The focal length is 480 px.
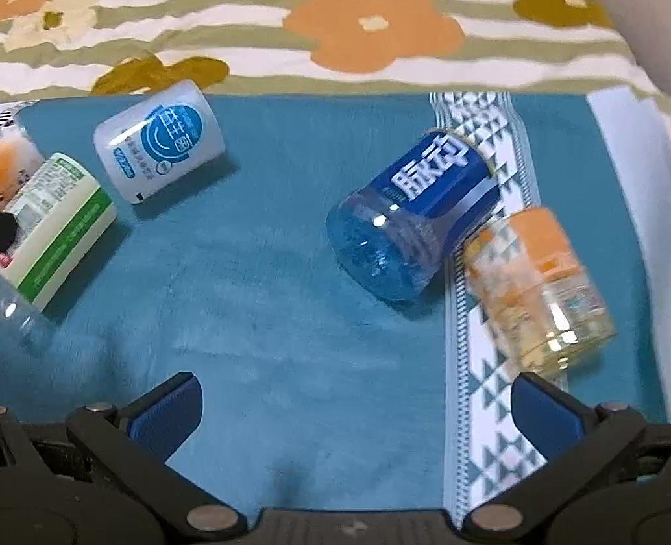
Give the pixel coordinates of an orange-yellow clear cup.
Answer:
(540,286)

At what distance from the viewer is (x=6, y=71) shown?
682 millimetres

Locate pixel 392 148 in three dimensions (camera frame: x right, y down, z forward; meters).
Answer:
(0.039, -0.085, 0.324)

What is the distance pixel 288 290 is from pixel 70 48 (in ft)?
2.52

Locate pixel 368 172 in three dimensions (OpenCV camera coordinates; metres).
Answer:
(0.021, -0.066, 0.313)

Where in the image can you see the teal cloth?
[248,318]

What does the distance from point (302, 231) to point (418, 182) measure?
0.280 feet

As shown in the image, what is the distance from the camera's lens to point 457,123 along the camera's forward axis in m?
0.34

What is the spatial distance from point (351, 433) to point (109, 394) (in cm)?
13.4

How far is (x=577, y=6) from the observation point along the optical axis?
0.71 meters

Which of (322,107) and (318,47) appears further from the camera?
(318,47)

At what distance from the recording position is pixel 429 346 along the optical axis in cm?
25.4

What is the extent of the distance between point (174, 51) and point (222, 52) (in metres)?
0.09

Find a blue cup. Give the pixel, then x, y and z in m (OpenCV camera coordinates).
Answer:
[411, 215], at (0.036, -0.027, 0.225)

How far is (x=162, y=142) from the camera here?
0.27 meters

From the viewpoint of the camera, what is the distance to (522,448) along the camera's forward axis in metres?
0.23

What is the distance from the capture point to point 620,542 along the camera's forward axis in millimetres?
46

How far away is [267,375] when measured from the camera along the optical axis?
0.25 metres

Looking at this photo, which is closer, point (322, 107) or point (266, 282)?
point (266, 282)

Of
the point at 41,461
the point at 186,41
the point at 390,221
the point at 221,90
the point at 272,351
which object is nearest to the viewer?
the point at 41,461
